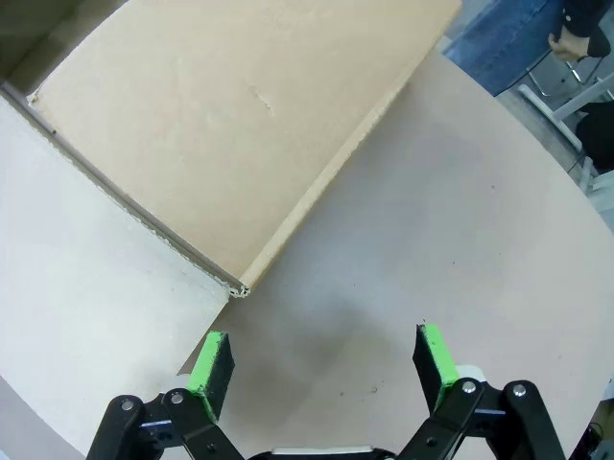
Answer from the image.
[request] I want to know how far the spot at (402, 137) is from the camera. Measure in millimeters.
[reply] Approx. 261 mm.
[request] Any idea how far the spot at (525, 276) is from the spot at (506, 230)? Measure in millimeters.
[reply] Approx. 41 mm.
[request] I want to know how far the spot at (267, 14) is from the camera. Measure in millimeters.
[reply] Approx. 157 mm.
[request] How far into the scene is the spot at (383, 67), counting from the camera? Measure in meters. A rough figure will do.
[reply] Approx. 0.17 m.
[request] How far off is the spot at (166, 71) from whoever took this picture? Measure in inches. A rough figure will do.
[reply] Approx. 6 in.
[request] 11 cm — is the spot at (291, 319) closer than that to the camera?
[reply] No.
